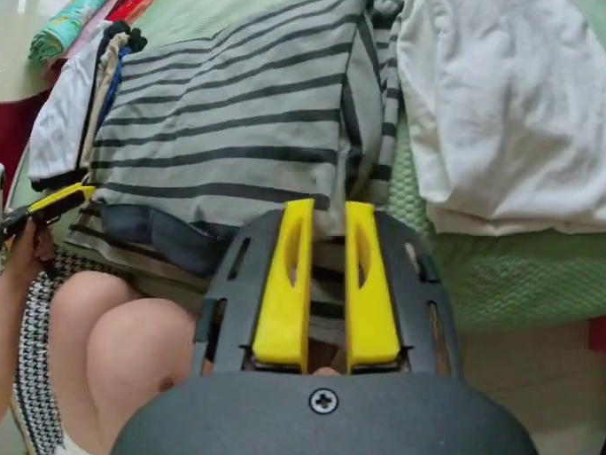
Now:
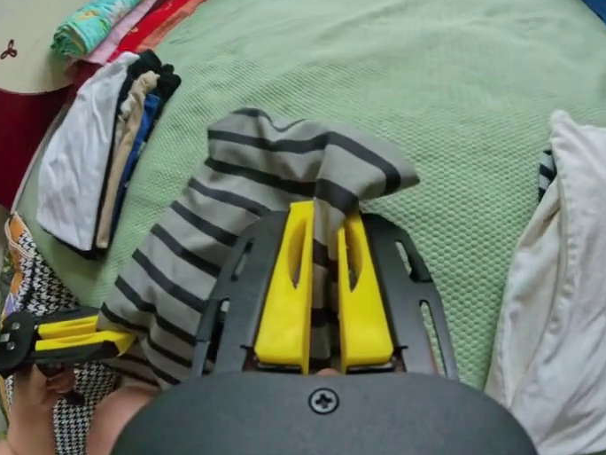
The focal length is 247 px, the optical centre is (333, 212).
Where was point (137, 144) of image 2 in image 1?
[114, 83]
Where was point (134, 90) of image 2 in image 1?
[110, 45]
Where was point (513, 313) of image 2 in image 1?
[406, 51]
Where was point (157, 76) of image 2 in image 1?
[128, 36]
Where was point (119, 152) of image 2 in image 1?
[99, 92]
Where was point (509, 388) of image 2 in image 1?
[426, 100]
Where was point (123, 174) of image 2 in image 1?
[103, 106]
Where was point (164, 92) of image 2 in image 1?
[134, 47]
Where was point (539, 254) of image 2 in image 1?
[415, 12]
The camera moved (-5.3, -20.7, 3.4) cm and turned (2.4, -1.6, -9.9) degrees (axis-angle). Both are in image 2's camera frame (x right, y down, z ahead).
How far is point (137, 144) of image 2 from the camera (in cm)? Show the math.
In image 1: (114, 83)
Lens distortion: too large to triangulate
Depth by eye ≈ 34.3 cm
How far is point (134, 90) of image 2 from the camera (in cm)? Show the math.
In image 1: (110, 45)
Lens distortion: too large to triangulate
Depth by eye ≈ 32.0 cm
